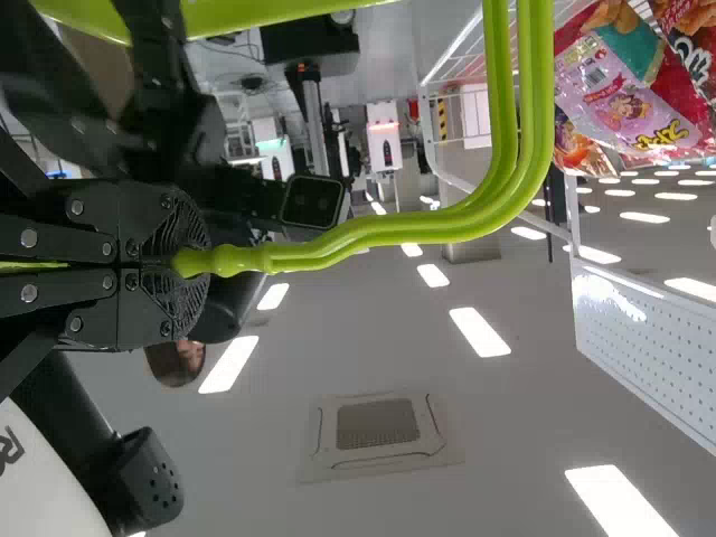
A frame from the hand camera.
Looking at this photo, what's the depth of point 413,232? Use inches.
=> 6.8 inches.
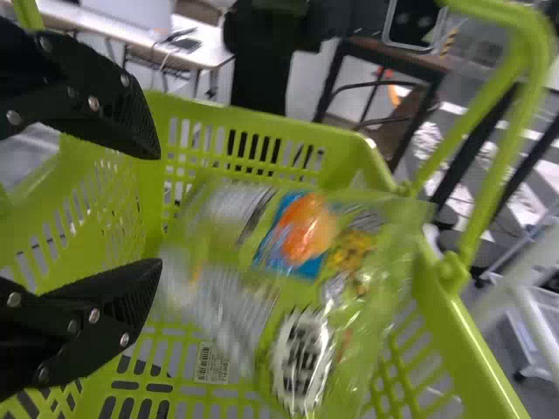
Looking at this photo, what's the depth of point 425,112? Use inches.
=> 43.3 inches.
